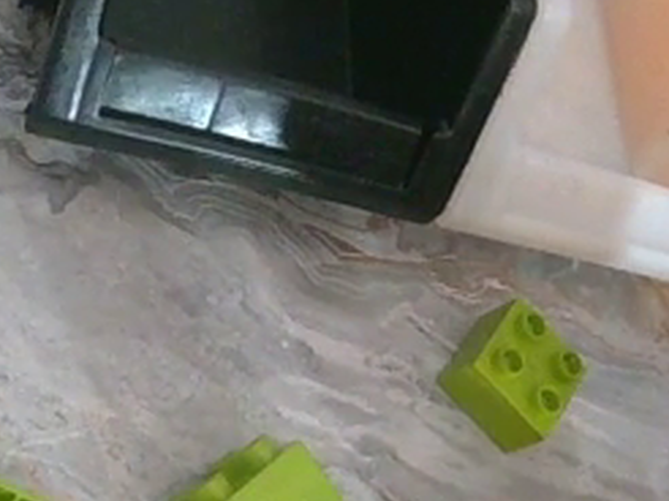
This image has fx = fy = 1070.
Which object lies further away from the lens, the white bin @ (664, 118) or the lime green lego @ (512, 377)?
Answer: The white bin
Quick check: width of the lime green lego @ (512, 377)?
Answer: 3.6 cm
Find the real distance, not the image one, between the white bin @ (664, 118) and the black bin @ (305, 25).
Answer: 14.1 cm
What distance separates the black bin @ (305, 25) from the camera?
Answer: 34.6 cm
